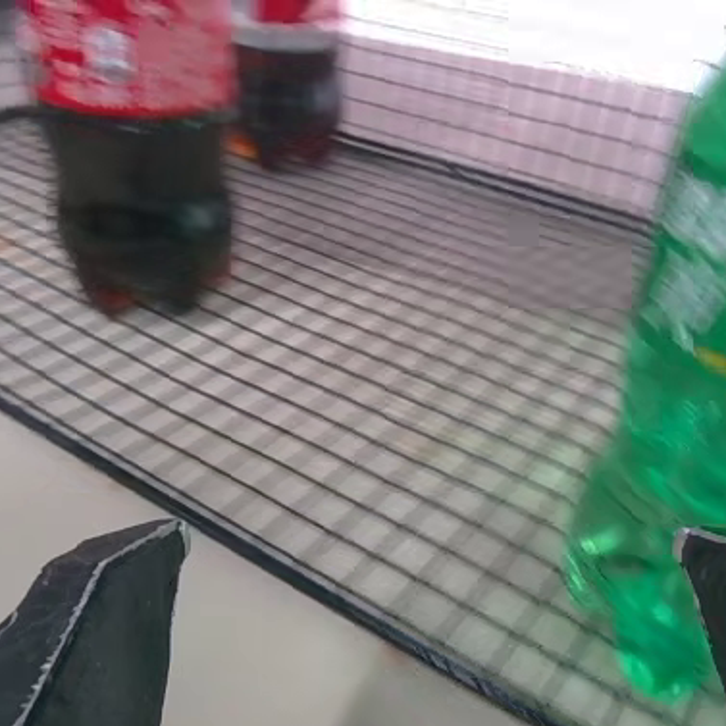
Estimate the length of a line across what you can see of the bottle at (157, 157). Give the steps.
True size ≈ 5.1 cm
Edges: (52, 157), (222, 157)
Apparent size = 222 - 52 = 170 px
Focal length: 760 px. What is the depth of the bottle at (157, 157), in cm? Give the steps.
Distance = focal length × true size / apparent size = 760 × 5.1 / 170 = 22.8 cm
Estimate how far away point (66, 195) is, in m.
0.24
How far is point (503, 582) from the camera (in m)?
0.19
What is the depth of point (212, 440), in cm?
22.2
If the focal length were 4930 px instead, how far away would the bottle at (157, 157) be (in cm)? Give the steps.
Distance = focal length × true size / apparent size = 4930 × 5.1 / 170 = 147.9 cm
